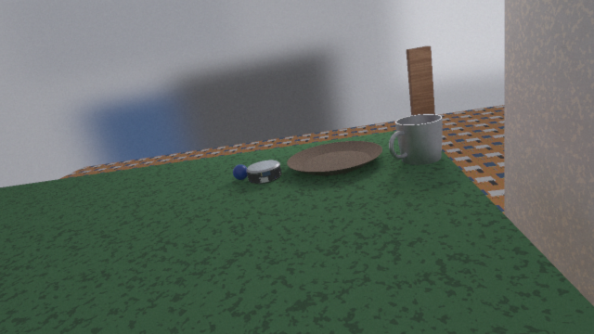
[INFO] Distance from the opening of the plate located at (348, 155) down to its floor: 1.9 cm
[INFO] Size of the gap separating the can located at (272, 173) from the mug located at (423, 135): 26.6 cm
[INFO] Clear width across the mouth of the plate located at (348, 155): 23.7 cm
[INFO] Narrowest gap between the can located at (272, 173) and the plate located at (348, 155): 1.8 cm
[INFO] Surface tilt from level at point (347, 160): 1°
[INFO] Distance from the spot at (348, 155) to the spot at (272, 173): 21.5 cm
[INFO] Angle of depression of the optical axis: 18°
